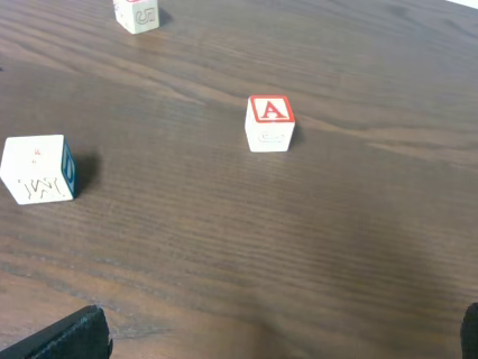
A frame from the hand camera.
(1) The block at (37, 173) is the goal: which vertical direction on screen gets the cube at (129, 16) there?
Solution: down
(2) Hey, are your fingertips off to the right of the block at (37, 173)? Write 1 for yes and 0 for no.
Solution: 1
(3) Which horizontal side of the robot's hand does the cube at (129, 16) occupy in the photo?
Solution: left
(4) to bring the block at (37, 173) to the cube at (129, 16), closer to camera or farther from camera?
Solution: farther
